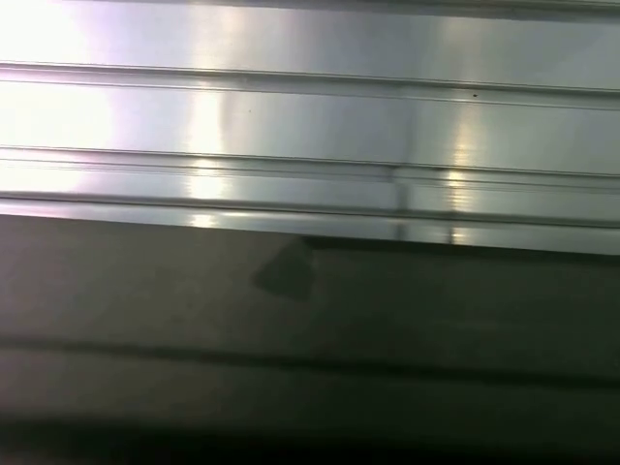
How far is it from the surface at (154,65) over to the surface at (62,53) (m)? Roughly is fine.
0.05 metres.
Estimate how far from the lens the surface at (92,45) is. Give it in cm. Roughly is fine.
19 centimetres.
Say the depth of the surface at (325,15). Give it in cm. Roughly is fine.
18 centimetres.
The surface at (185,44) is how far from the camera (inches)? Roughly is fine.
7 inches.
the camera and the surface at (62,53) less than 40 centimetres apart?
Yes.
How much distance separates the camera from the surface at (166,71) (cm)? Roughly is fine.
19 centimetres.
